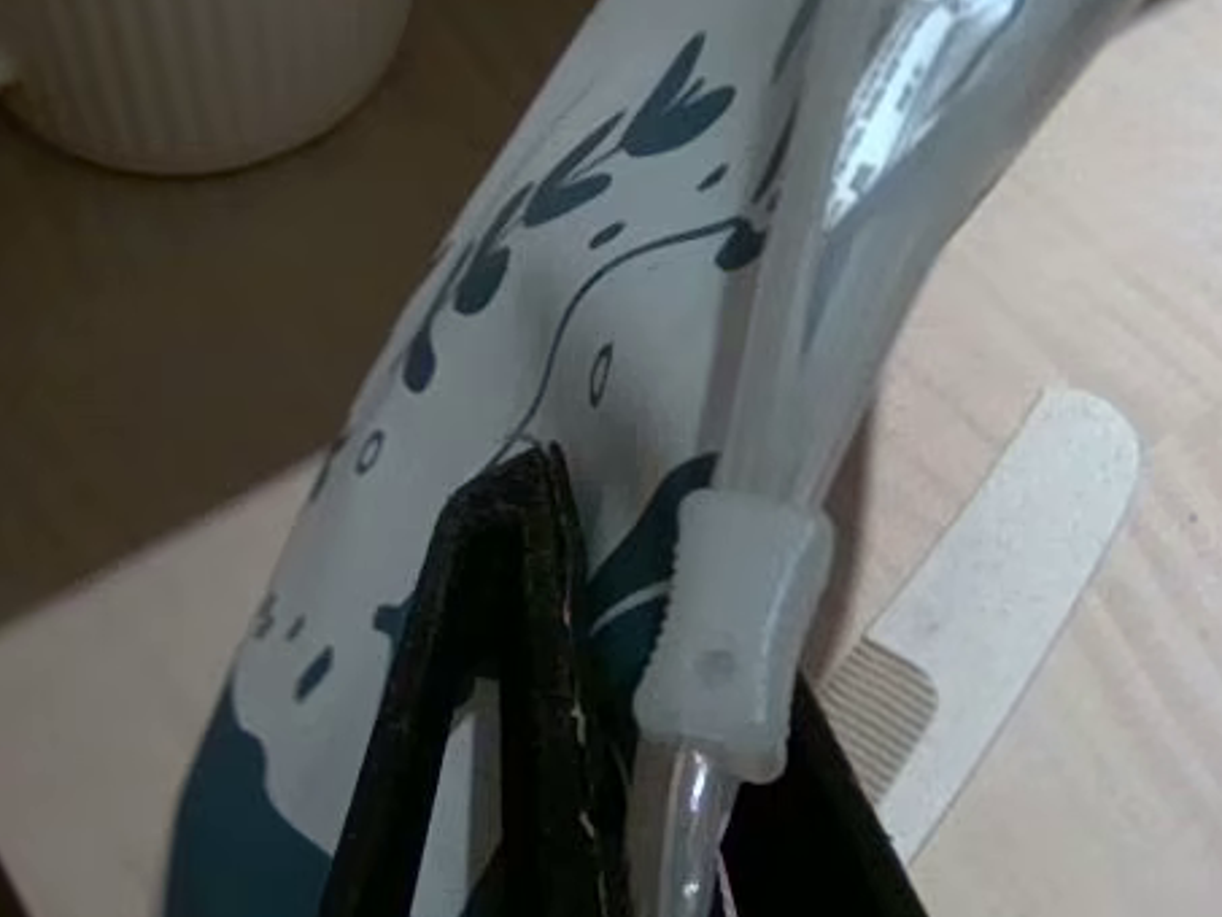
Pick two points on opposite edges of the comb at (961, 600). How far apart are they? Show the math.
True size ≈ 2.5 cm
Edge pixels: (916, 571), (1045, 655)
Apparent size = √((1045 - 916)² + (655 - 571)²) = 154 px
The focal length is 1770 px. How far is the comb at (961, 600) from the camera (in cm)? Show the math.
Distance from the camera = focal length × true size / apparent size = 1770 × 2.5 / 154 = 28.7 cm
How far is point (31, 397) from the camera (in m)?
0.323
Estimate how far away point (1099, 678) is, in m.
0.295
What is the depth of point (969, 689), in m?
0.292
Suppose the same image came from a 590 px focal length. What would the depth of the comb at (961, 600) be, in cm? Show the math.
Distance from the camera = focal length × true size / apparent size = 590 × 2.5 / 154 = 9.6 cm
